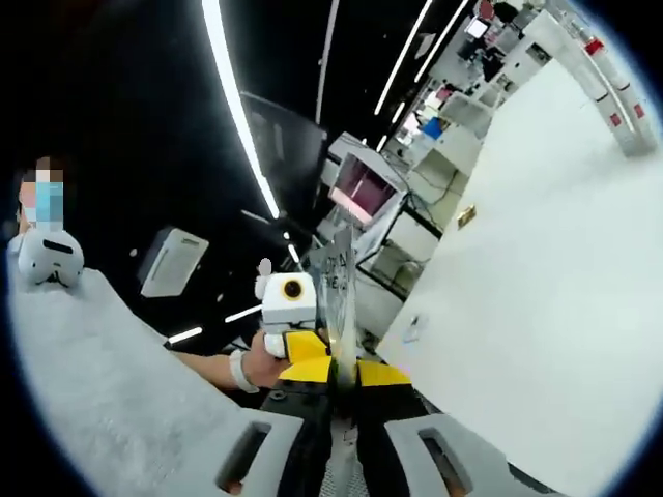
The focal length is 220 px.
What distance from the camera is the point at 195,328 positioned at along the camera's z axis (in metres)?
3.565

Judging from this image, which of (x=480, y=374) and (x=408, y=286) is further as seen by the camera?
(x=408, y=286)

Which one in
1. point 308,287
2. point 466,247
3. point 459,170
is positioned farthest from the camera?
point 459,170

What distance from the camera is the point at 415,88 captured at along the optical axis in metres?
4.376

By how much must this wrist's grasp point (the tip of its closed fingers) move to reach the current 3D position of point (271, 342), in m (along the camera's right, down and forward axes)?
(-0.082, 0.024, 0.064)

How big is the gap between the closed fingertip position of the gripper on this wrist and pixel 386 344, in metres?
0.342

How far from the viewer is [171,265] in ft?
6.443

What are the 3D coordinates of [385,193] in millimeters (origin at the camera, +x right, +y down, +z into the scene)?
(139, -229, 726)

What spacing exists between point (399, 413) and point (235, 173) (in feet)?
10.082

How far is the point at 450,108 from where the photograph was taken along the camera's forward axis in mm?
1403

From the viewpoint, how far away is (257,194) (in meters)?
3.208

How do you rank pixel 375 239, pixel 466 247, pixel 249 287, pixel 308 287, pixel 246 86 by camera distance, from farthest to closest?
1. pixel 249 287
2. pixel 246 86
3. pixel 375 239
4. pixel 466 247
5. pixel 308 287

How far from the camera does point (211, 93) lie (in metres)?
1.321

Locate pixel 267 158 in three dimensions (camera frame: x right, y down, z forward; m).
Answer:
(-0.342, -0.441, 0.848)

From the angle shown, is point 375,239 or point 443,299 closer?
point 443,299

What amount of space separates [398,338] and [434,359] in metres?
0.143

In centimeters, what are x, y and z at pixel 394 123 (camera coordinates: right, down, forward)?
(128.4, -360.5, 492.4)

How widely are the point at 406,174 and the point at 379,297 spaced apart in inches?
100.65

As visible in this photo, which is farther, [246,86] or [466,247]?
[246,86]

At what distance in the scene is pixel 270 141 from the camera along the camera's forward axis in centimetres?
70.3

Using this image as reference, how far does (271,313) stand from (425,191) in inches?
145.84

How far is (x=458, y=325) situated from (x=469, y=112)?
6.279ft

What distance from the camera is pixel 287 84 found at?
213.2 centimetres

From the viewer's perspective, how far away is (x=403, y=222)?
198.5cm

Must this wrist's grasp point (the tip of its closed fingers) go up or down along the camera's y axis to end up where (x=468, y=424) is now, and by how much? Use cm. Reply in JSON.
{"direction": "down", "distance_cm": 10.7}

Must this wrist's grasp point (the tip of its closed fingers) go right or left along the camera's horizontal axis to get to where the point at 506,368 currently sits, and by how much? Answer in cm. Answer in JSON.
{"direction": "right", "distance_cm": 14.9}

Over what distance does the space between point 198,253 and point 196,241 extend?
216 millimetres
